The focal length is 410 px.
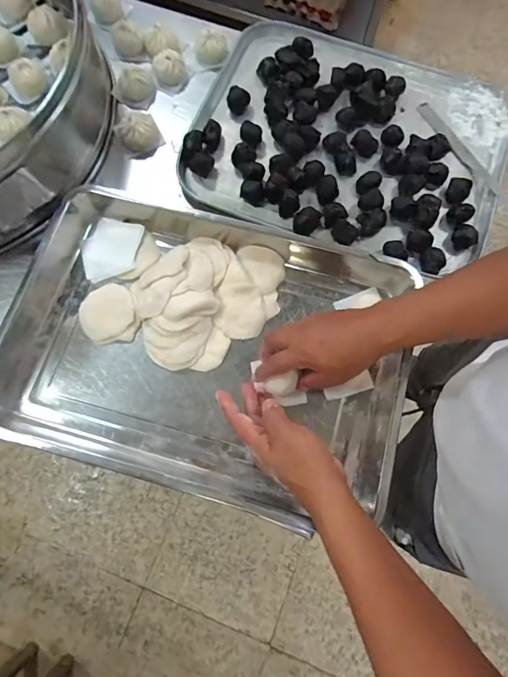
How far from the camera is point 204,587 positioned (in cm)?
121.8

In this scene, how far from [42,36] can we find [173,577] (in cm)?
132.3

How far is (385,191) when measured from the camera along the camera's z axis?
0.585m

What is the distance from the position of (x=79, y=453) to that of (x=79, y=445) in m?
0.013

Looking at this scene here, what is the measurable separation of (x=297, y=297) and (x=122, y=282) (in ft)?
0.793

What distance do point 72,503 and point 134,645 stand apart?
17.53 inches

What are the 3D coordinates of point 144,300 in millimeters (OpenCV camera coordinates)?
(-141, -49, 524)

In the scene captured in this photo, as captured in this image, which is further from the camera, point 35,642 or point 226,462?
point 35,642

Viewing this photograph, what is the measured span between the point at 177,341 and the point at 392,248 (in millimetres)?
314

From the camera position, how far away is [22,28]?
2.162 feet

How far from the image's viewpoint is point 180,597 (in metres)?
1.208

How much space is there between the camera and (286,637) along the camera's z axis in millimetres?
1178

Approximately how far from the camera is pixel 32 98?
62.4 centimetres

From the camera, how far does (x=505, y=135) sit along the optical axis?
621 millimetres

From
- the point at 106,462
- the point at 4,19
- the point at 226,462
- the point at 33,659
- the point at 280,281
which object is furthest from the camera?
the point at 33,659

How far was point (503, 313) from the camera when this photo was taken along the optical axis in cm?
37.0

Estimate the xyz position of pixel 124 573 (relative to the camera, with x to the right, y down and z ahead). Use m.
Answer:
(-0.388, 0.702, 1.217)

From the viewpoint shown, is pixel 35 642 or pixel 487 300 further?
pixel 35 642

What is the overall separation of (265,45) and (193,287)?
457 millimetres

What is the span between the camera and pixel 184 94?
0.649 m

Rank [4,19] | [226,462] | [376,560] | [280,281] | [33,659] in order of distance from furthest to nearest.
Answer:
1. [33,659]
2. [4,19]
3. [280,281]
4. [226,462]
5. [376,560]

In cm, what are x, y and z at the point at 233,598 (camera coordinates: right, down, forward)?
(-6.2, 77.7, 121.4)

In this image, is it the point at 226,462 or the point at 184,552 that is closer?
the point at 226,462
